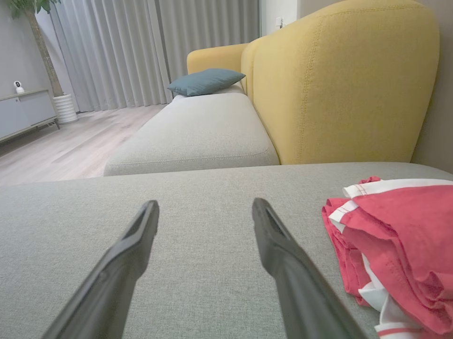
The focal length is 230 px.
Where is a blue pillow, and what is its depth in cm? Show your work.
Location: (203, 83)
Edges: (173, 91), (239, 72)
Size in the image = sqrt((239 - 173)**2 + (91 - 72)**2) = 69 px
Real size ~ 53.1 cm
Distance = focal length * real size / size in the image = 230 * 53.1 / 69 = 177.0 cm
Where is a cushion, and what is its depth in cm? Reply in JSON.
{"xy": [205, 134], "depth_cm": 77.4}
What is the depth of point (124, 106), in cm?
388.8
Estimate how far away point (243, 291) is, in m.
0.237
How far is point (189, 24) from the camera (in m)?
3.260
